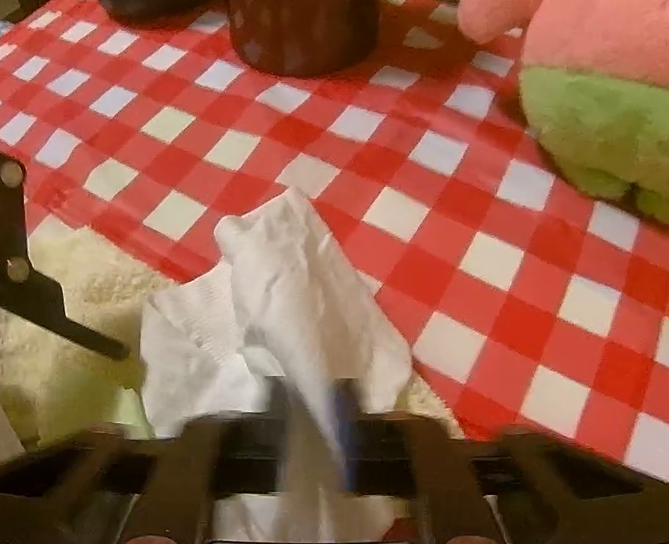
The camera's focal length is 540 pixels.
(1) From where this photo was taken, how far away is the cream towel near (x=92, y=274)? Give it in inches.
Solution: 9.9
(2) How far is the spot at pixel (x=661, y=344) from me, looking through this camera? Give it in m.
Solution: 0.226
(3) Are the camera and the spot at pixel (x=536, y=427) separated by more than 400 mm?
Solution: No
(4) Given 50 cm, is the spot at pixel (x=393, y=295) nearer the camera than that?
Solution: Yes
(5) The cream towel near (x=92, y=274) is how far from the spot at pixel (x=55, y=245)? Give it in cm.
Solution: 3.3
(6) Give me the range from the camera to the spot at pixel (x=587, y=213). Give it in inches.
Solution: 10.6
